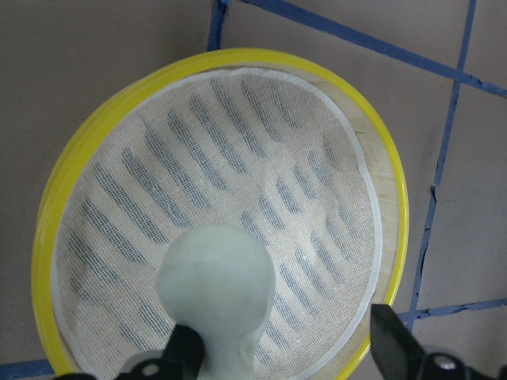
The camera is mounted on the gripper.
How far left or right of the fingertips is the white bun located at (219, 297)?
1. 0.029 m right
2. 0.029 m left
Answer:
2.
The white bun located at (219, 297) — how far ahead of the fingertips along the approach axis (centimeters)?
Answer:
0.8 cm
